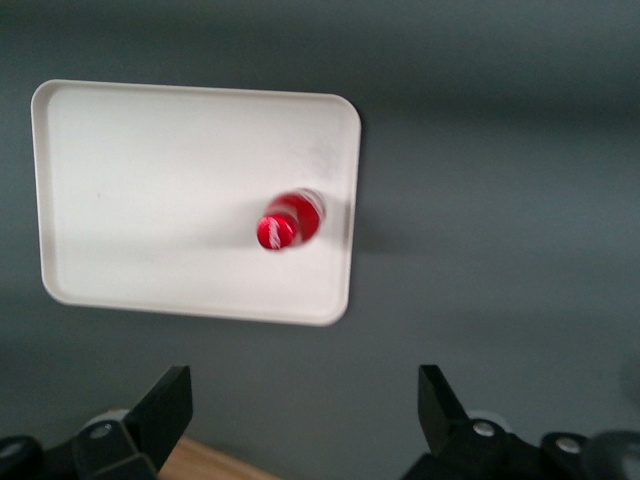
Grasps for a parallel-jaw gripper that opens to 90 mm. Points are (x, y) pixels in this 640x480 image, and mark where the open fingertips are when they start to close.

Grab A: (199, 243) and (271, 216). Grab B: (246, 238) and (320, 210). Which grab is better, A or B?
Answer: B

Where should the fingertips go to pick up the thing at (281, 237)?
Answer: [[263, 189], [317, 256]]

